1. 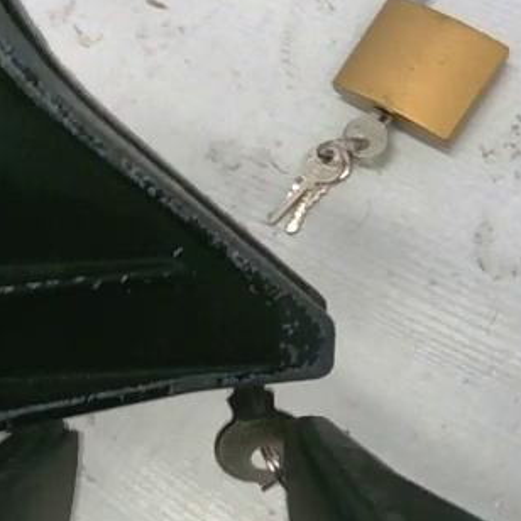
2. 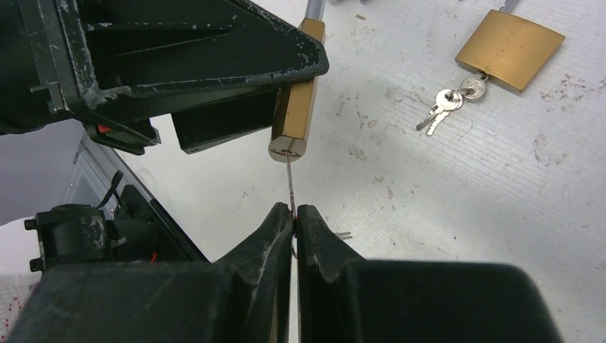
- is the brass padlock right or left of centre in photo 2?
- right
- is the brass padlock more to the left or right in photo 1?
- right
